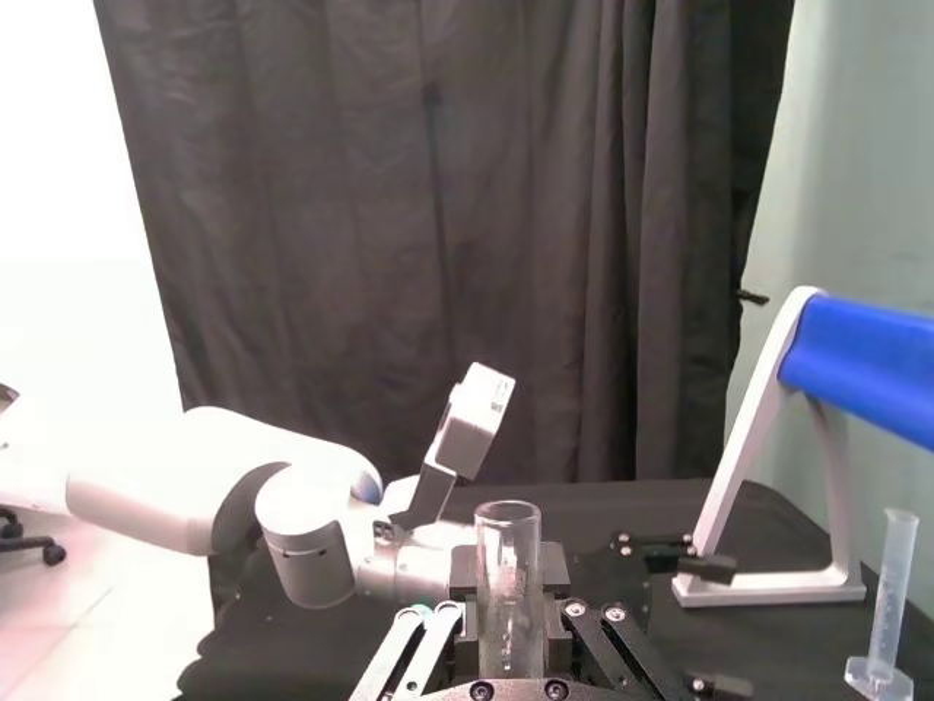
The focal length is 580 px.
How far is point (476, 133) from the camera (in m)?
1.102
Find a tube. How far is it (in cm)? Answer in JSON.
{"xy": [510, 571], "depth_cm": 14.6}
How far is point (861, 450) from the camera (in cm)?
92.6
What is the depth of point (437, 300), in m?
1.188
